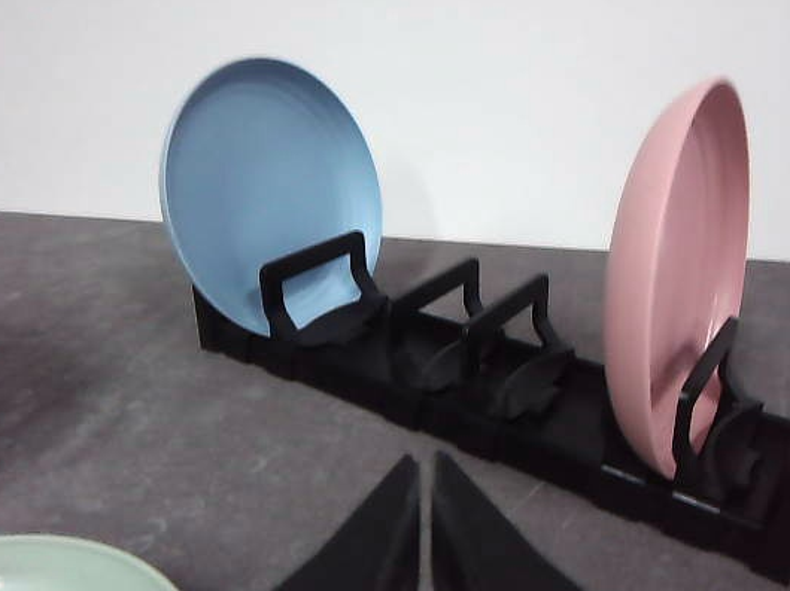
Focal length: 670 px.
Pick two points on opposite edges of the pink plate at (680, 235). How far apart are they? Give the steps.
True size ≈ 17.0 cm
Edges: (657, 471), (692, 90)
Size in the image = √((692 − 657)² + (471 − 90)²) = 383 px
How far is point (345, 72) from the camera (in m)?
0.70
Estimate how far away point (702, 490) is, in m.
0.33
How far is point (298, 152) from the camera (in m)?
0.52
